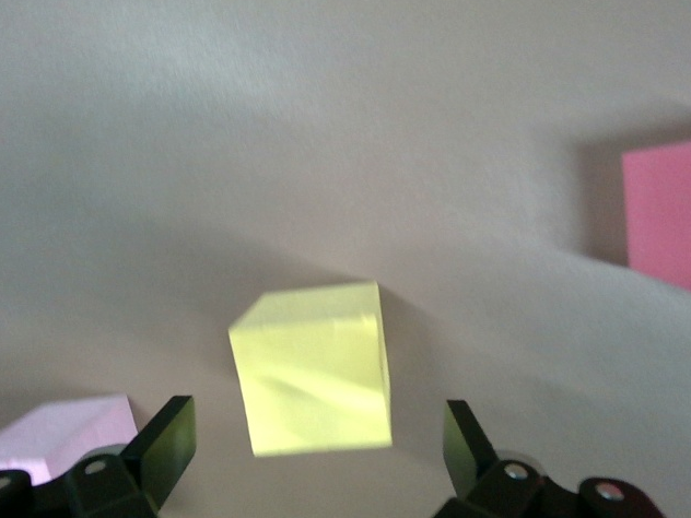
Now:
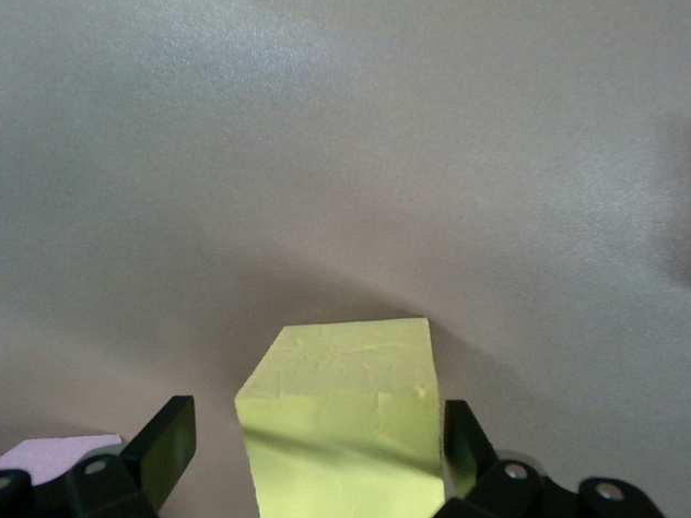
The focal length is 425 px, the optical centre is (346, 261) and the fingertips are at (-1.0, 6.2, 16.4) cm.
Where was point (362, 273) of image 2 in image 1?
[324, 250]
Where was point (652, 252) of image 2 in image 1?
[542, 227]
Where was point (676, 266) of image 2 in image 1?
[561, 238]
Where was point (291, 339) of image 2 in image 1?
[270, 299]
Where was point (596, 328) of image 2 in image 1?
[506, 285]
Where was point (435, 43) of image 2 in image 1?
[374, 74]
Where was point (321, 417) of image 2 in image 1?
[295, 347]
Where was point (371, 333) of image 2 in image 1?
[333, 293]
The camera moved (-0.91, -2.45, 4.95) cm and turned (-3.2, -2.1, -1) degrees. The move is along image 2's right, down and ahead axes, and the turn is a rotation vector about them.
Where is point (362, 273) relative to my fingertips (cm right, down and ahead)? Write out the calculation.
Match in image 1: (324, 250)
Lens distortion: small
Without the rotation = (324, 250) rotated by (3.2, 2.1, 1) degrees = (340, 226)
Parallax in y = 226 - 273 = -47 px
Pixels from centre = 226 - 261 = -35 px
Depth = (focal length * move down - pixels from centre * move ahead) / parallax = (425 * (-2.45) - (-35) * 4.95) / (-47) = (-1041.25 - (-173.25)) / (-47) = -868 / (-47) = 18.5 cm
Right of the camera = (x - centre x) * depth / focal length = (362 - 346) * 18.5 / 425 = 0.7 cm
Down from the camera = (y - centre y) * depth / focal length = (273 - 261) * 18.5 / 425 = 0.5 cm
Offset = (right, down, depth) - fingertips = (0.7, 0.5, 18.5) - (-1.0, 6.2, 16.4) = (1.7, -5.7, 2.1) cm
Is that point where the fingertips would close? no
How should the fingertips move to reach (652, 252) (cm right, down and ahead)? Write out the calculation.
Match in image 1: (542, 227)
Lens distortion: small
Without the rotation = (542, 227) rotated by (3.2, 2.1, 1) degrees = (563, 206)
Parallax in x = 563 - 652 = -89 px
Pixels from centre = 563 - 346 = 217 px
Depth = (focal length * move right - pixels from centre * move ahead) / parallax = (425 * (-0.91) - 217 * 4.95) / (-89) = (-386.75 - 1074.15) / (-89) = -1460.9 / (-89) = 16.4 cm
Right of the camera = (x - centre x) * depth / focal length = (652 - 346) * 16.4 / 425 = 11.8 cm
Down from the camera = (y - centre y) * depth / focal length = (252 - 261) * 16.4 / 425 = -0.3 cm
Offset = (right, down, depth) - fingertips = (11.8, -0.3, 16.4) - (-1.0, 6.2, 16.4) = (12.8, -6.5, 0.0) cm
Is that point where the fingertips would close? no
